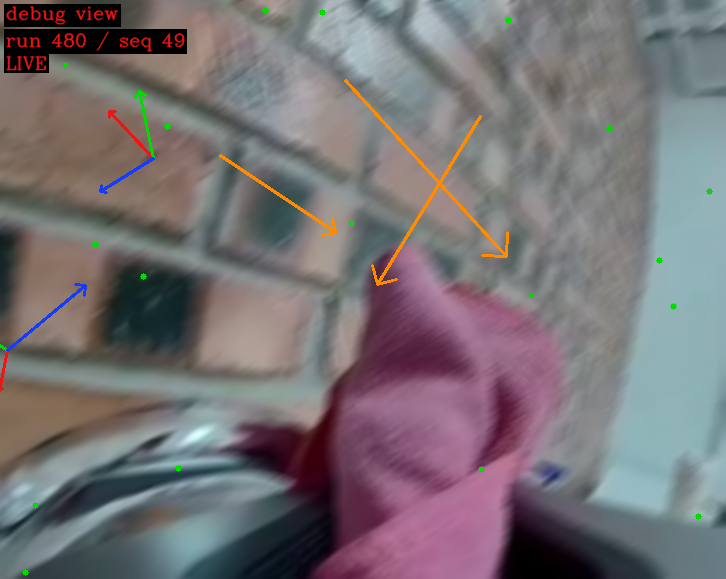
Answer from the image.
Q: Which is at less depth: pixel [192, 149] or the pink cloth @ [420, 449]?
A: the pink cloth @ [420, 449]
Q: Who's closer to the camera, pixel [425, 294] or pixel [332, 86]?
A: pixel [425, 294]
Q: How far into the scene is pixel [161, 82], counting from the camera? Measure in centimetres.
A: 13.0 cm
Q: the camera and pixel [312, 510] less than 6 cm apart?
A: no
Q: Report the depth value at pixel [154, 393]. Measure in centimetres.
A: 14.5 cm
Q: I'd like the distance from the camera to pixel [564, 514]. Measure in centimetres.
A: 6.4 cm
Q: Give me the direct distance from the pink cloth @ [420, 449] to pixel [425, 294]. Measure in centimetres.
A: 4.5 cm
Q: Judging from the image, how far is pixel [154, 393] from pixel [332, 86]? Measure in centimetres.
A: 18.6 cm
